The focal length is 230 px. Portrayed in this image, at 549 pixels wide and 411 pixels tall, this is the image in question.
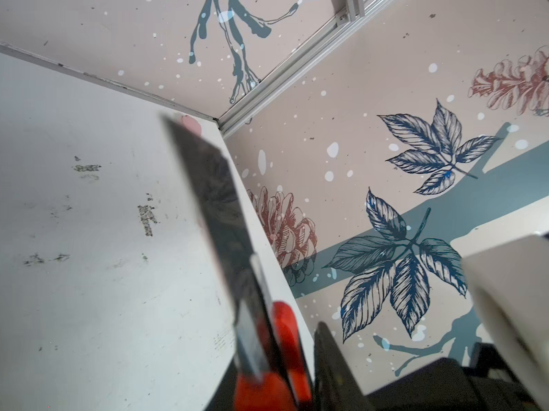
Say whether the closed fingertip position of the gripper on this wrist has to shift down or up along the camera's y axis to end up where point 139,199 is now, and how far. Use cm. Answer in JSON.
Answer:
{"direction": "up", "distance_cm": 5.7}

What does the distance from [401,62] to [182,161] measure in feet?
1.639

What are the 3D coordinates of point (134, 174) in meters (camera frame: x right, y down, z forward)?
(-0.209, -0.044, 0.358)

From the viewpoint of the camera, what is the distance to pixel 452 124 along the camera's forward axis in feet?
1.469

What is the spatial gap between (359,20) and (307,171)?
0.339 m

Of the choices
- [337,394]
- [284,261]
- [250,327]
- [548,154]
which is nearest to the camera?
[337,394]

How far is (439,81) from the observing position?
452mm

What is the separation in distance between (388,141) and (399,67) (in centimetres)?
14.9

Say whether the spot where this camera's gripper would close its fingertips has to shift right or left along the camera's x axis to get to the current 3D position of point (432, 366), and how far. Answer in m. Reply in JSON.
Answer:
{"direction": "right", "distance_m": 0.072}

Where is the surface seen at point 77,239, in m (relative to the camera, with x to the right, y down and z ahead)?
(-0.216, 0.035, 0.266)

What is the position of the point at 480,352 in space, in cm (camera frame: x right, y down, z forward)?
(10.2, 6.8, 11.0)

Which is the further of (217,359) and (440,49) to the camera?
(440,49)

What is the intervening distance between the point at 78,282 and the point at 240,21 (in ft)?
1.521

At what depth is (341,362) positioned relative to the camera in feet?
0.235

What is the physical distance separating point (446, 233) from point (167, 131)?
60.1 centimetres

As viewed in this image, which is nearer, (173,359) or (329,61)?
(173,359)

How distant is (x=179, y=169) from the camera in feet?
1.443

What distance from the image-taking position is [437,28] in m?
0.448

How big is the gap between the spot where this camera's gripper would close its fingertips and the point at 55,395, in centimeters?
24.1

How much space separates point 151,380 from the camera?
26.6 centimetres

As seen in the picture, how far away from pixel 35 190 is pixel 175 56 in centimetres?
32.1

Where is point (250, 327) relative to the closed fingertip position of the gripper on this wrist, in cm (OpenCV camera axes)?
(-1.3, -0.2, 0.3)

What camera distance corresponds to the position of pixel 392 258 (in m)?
0.526

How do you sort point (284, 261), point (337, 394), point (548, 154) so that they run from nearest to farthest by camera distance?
point (337, 394)
point (548, 154)
point (284, 261)

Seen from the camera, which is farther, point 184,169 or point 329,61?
point 329,61

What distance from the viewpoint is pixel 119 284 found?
0.281 m

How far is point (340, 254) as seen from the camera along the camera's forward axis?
58.3 centimetres
